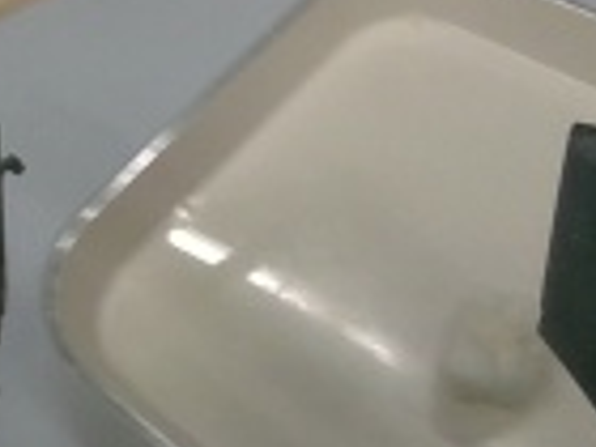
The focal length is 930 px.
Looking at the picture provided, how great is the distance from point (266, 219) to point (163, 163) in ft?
0.094

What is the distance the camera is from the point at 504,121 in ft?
0.796

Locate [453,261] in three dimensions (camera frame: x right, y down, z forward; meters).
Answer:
(0.035, 0.008, 0.221)

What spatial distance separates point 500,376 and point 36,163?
0.423ft

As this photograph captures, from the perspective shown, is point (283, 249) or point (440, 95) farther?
point (440, 95)

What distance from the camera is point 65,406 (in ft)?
0.675

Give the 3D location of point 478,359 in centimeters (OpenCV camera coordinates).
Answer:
(3.8, 2.8, 20.5)

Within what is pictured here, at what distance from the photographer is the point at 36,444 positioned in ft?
0.659

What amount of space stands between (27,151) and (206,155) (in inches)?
2.07

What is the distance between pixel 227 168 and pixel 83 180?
0.039 meters

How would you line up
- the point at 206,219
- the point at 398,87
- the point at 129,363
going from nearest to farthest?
the point at 129,363
the point at 206,219
the point at 398,87

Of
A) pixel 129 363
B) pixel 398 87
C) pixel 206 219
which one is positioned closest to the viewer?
pixel 129 363

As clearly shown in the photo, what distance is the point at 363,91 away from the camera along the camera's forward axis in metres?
0.251

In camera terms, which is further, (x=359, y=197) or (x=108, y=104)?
(x=108, y=104)

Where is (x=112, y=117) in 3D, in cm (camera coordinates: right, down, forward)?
(-5.2, -3.0, 25.3)

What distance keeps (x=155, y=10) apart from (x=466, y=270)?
124 millimetres

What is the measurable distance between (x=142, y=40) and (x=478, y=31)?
96 millimetres

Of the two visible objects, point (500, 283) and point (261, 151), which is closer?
point (500, 283)

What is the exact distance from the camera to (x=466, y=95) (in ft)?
0.814

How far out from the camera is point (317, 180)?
236 mm

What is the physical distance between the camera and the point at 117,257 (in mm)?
220

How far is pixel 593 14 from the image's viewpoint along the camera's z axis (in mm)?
238

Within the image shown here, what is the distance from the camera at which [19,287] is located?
0.224 meters
